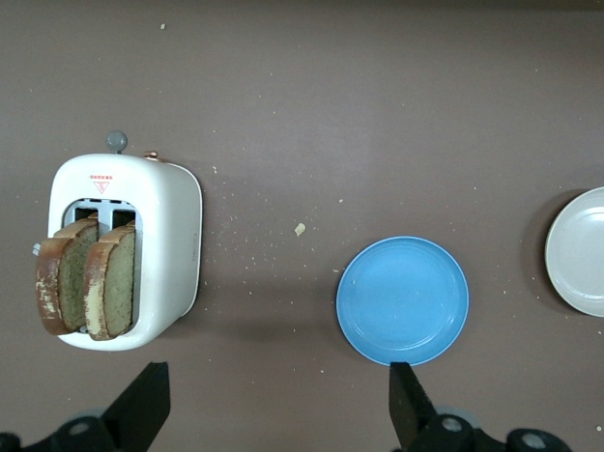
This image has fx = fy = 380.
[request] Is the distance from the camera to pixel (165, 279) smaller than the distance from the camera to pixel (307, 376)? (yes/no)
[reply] yes
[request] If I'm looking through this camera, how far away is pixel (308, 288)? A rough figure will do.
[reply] 574 mm
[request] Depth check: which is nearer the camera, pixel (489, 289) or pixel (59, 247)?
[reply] pixel (59, 247)
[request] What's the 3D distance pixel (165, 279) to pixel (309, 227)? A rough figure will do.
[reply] 227 mm
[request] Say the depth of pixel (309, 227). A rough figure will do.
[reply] 569 mm
